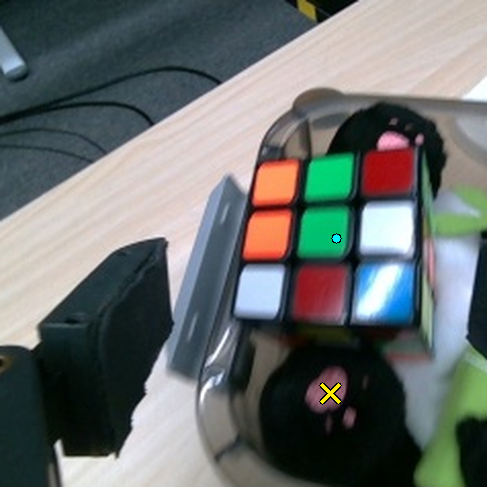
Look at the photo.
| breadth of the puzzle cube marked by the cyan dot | 57 mm |
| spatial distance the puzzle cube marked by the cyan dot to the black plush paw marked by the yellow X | 46 mm |
